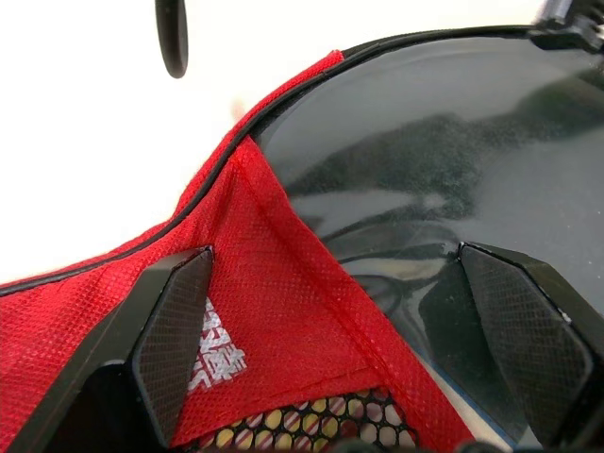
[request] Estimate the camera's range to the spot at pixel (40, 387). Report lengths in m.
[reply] 0.080 m.
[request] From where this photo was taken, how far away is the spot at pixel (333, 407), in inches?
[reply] 3.3 in.
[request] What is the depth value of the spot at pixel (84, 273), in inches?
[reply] 3.9 in.
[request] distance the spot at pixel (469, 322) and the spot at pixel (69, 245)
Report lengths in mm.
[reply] 116 mm.
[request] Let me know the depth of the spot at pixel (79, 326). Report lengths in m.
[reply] 0.087 m.
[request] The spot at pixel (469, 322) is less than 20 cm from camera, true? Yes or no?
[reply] Yes.
